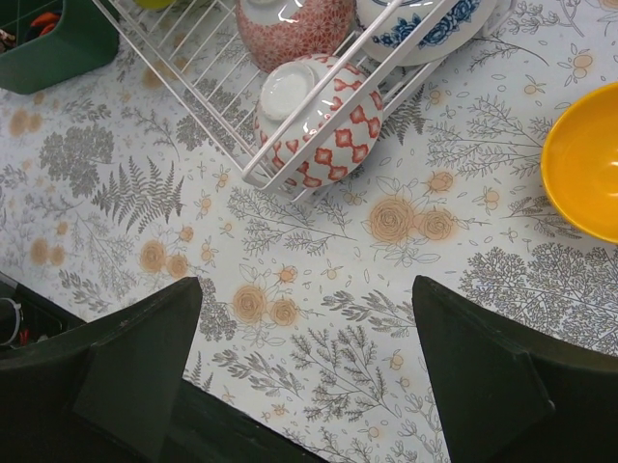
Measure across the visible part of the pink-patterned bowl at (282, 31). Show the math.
Actual size ≈ 9.6 cm
Opposite edges: (240, 36), (346, 36)
Apparent size = 346 − 240 = 106 px
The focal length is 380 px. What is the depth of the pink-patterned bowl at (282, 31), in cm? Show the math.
Depth = focal length × actual size / apparent size = 380 × 9.6 / 106 = 34.4 cm
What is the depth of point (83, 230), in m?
0.512
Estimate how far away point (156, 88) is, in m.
0.488
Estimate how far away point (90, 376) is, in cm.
7.4
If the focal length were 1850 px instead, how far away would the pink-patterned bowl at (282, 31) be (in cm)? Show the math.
Depth = focal length × actual size / apparent size = 1850 × 9.6 / 106 = 167.5 cm
